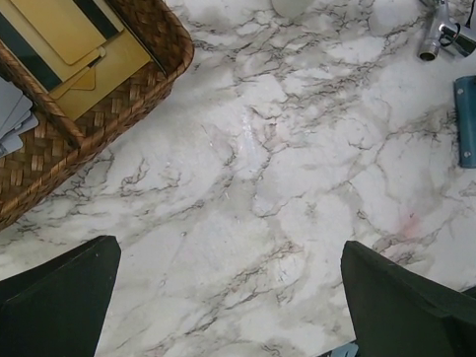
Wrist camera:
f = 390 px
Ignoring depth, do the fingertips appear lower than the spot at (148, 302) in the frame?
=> Nope
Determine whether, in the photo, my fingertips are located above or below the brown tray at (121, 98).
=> Below
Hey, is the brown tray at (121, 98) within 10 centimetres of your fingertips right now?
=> Nope
